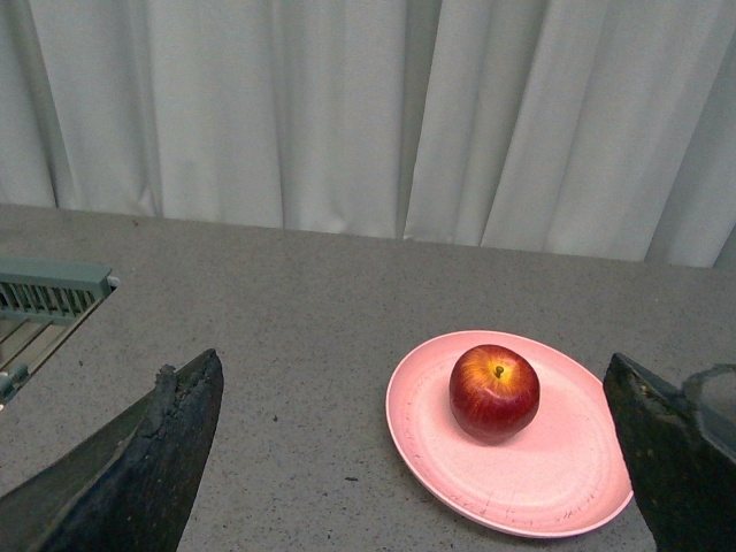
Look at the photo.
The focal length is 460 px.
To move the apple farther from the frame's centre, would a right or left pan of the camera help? left
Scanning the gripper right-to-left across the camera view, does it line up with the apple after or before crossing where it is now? before
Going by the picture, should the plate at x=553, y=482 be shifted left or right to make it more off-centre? right
